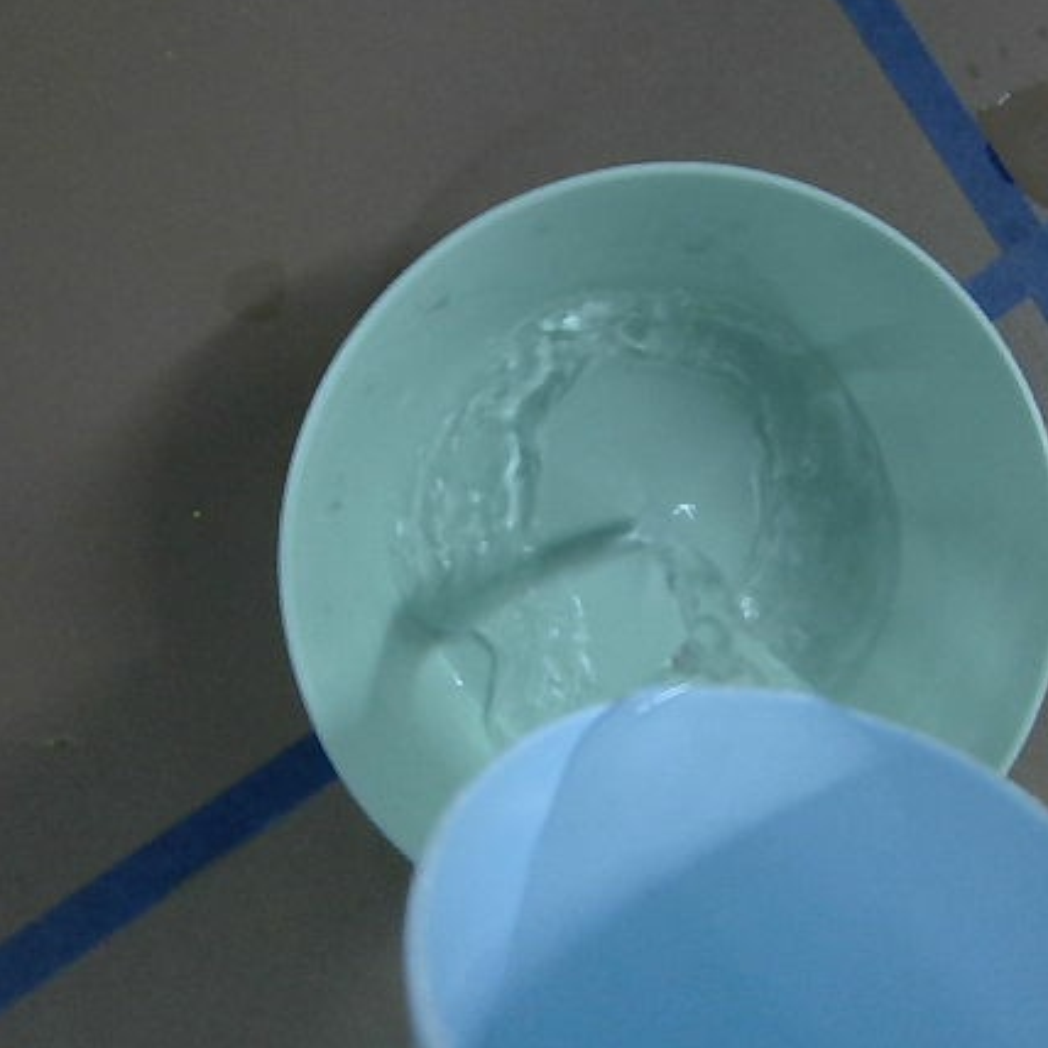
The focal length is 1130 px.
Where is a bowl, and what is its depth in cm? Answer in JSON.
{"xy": [674, 422], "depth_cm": 21.2}
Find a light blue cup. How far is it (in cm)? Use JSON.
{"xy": [701, 887], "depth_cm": 15.4}
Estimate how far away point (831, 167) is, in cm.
22.1
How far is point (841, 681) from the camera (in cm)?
21.1
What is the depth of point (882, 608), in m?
0.209
